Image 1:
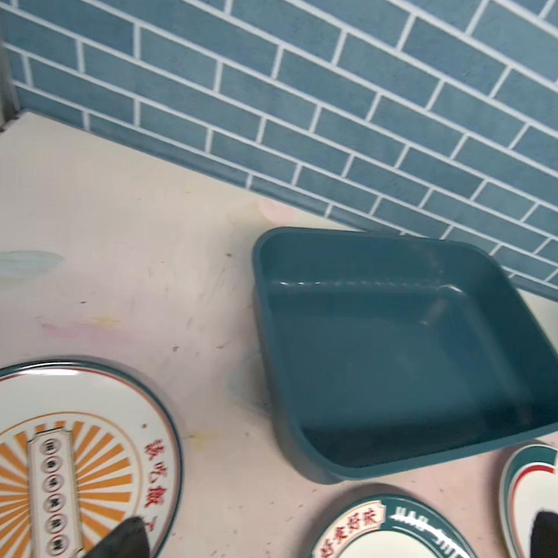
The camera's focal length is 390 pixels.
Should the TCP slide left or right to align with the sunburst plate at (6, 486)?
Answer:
left
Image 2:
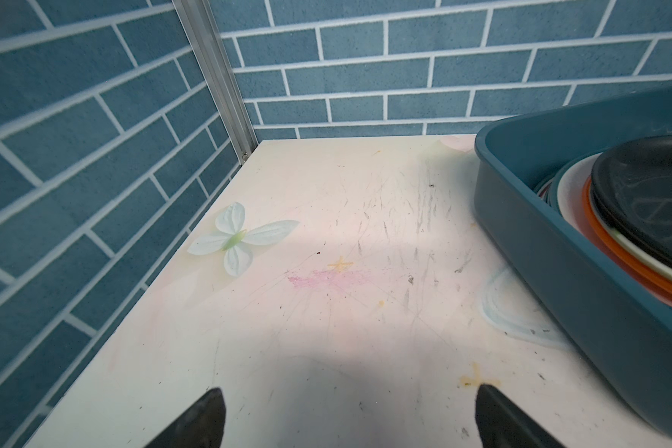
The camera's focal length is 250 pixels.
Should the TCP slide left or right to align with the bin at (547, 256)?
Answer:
right
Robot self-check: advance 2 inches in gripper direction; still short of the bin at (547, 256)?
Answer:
yes
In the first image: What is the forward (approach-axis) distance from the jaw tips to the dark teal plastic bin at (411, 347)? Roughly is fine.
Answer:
approx. 14 inches
